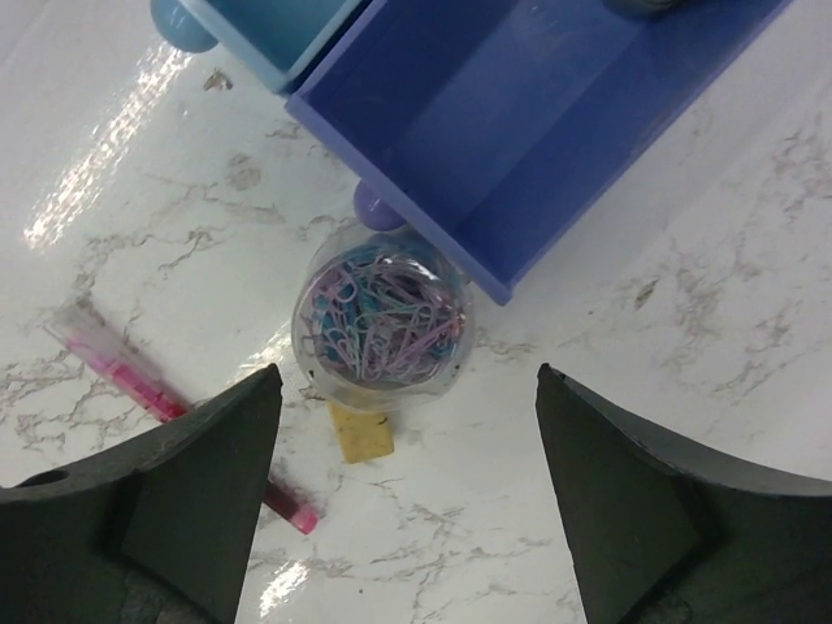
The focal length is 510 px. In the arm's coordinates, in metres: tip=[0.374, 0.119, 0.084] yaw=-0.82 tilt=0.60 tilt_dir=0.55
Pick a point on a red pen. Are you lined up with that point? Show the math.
Red pen: at (76, 328)
Going straight down, the gripper lands at: (398, 357)
Offset right in the image: about -0.121 m
Offset up in the image: about 0.002 m
Image right, in the arm's axes = (cos(yaw), sin(yaw)) = (cos(-0.82), sin(-0.82)) = (0.682, -0.731)
Image up, in the arm's axes = (-sin(yaw), cos(yaw)) = (0.731, 0.682)
Move = offset right * image right + offset up * image up = -0.121 * (0.682, -0.731) + 0.002 * (0.731, 0.682) = (-0.081, 0.090) m
New position = tip + move = (0.374, 0.119) + (-0.081, 0.090) = (0.293, 0.209) m
Distance to move = sqrt((-0.081)^2 + 0.090^2) = 0.121 m
Lined up (within 0.02 m)? 0.121 >= 0.02, so no
